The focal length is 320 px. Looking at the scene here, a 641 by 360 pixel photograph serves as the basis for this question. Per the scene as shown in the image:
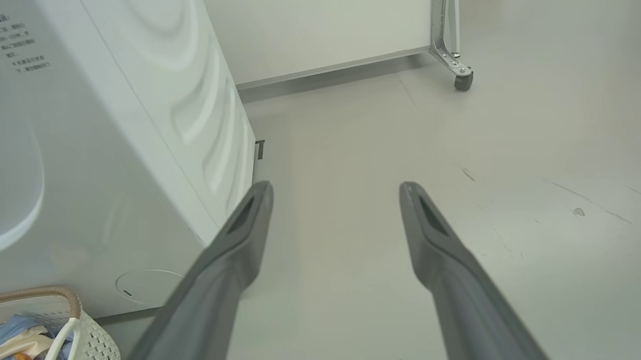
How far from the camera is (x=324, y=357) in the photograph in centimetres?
45.2

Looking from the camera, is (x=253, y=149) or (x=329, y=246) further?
(x=253, y=149)

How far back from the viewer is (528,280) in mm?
477

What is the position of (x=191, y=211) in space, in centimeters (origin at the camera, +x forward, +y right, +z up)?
(39.7, -15.6, -3.8)

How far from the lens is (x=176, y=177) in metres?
0.374

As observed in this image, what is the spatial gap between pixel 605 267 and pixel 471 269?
0.555 metres

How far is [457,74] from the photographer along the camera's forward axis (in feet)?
2.746

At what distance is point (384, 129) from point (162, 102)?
54.5cm

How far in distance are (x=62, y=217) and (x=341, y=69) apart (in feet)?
2.871

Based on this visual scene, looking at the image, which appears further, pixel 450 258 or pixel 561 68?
pixel 561 68

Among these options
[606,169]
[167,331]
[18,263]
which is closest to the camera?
[167,331]

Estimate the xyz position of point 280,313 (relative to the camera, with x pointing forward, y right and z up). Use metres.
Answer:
(0.507, -0.061, -0.203)

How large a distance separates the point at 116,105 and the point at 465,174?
0.596 metres

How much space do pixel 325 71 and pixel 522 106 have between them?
0.529 m

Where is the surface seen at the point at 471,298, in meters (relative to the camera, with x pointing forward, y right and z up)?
(0.070, 0.032, -0.025)

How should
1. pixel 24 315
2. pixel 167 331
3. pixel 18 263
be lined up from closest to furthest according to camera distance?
pixel 167 331 → pixel 18 263 → pixel 24 315

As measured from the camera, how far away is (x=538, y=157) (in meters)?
0.643

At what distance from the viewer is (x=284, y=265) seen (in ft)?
1.857

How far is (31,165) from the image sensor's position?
32.1 centimetres

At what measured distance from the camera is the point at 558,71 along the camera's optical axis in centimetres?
85.1

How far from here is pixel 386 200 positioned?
0.631 m

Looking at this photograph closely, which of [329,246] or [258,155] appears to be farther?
[258,155]

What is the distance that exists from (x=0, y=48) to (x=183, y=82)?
0.216 meters
